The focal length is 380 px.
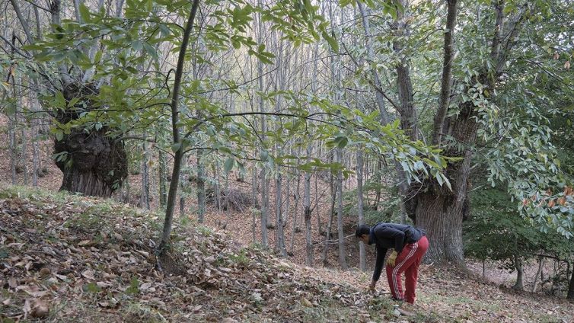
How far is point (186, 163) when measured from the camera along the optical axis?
14.8 metres

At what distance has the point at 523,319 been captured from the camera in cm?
587

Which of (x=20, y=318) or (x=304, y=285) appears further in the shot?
(x=304, y=285)

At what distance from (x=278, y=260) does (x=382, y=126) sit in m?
3.65

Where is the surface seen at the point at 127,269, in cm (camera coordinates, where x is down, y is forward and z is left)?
(106, 371, 157)

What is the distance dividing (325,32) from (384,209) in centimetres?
1310

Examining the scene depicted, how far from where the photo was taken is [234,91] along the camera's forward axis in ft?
13.1

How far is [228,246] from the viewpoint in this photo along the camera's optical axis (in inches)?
222

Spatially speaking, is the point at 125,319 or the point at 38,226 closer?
the point at 125,319

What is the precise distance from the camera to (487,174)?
9.36 meters

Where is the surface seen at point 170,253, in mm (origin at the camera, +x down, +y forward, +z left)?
(1027, 4207, 1308)

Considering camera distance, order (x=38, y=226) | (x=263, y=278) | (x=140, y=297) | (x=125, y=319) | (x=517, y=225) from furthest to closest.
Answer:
(x=517, y=225), (x=263, y=278), (x=38, y=226), (x=140, y=297), (x=125, y=319)

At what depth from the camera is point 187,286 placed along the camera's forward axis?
12.6 feet

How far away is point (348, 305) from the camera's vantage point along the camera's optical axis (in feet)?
14.4

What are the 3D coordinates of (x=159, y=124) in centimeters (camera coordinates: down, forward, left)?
(-41, 414, 140)

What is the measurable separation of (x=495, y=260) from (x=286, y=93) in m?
11.6

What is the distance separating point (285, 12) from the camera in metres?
2.93

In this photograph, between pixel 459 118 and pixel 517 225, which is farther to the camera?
pixel 517 225

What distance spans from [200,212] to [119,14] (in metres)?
6.47

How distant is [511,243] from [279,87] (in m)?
9.31

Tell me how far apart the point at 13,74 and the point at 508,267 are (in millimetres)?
14981

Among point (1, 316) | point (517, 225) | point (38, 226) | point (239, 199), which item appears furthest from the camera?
point (239, 199)

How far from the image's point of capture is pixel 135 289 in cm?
323
